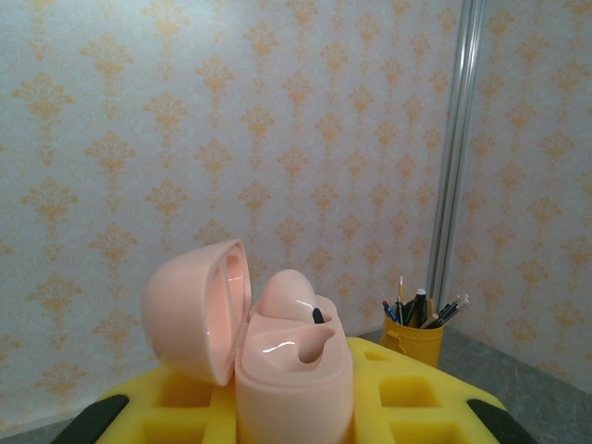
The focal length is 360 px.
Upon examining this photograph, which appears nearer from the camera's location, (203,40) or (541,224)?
(203,40)

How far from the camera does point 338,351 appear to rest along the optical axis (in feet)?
0.207

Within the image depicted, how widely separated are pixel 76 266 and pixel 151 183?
0.148 metres

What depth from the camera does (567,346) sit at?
66.6cm

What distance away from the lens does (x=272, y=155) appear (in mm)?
608

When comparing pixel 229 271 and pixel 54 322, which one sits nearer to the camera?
pixel 229 271

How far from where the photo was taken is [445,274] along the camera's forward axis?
861mm

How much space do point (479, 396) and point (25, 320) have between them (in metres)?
0.557

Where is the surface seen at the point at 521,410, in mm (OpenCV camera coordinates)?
(345, 281, 541)

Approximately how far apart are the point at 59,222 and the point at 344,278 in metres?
0.507

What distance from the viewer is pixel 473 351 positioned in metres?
0.703

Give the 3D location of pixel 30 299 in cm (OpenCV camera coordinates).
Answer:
(-33.5, 9.8, 46.2)

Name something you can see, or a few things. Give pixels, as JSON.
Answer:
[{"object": "open pink charging case", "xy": [291, 365]}]

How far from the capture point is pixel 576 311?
0.650 m

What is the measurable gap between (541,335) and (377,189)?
42.6cm

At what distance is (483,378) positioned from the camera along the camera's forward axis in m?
0.614

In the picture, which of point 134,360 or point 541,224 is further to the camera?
point 541,224

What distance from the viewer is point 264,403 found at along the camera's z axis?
0.053m
